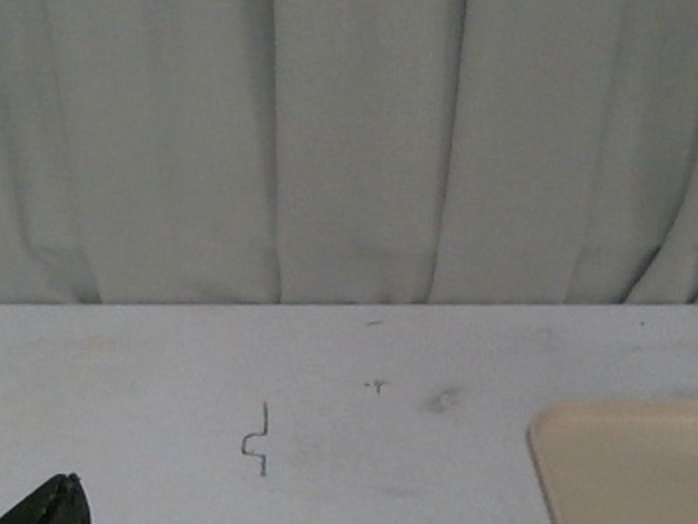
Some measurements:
[INFO] camera depth of the spot at pixel 683,89 (inches): 21
[INFO] lens-to-spot at pixel 313,491 distance (inches): 18
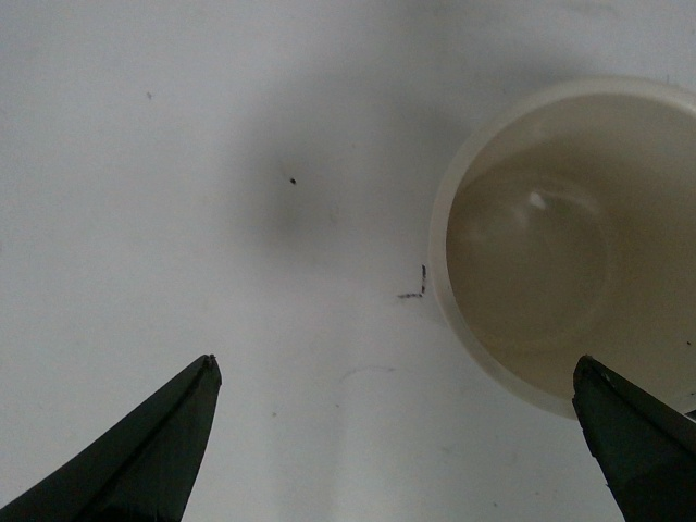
[INFO] camera depth of the mug at 564,245 (inches): 7
[INFO] lens-to-spot at pixel 409,58 distance (inches): 8
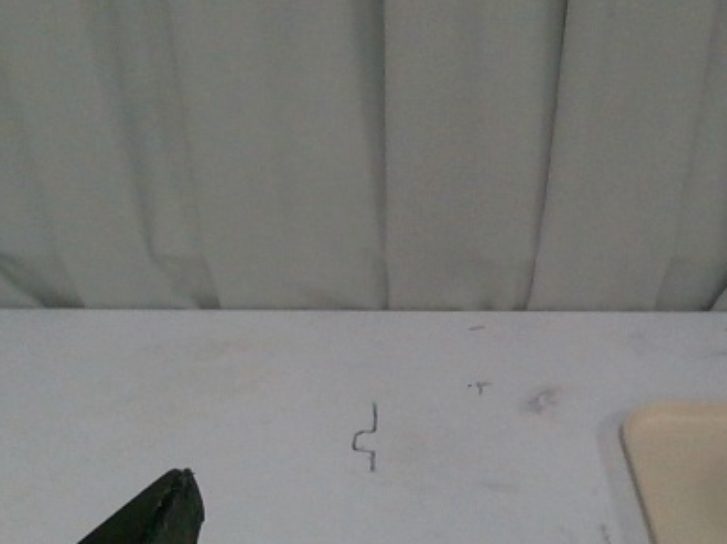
[INFO] camera depth of the spot at pixel 705,263 (inches): 23
[INFO] lens-to-spot at pixel 718,304 distance (inches): 24
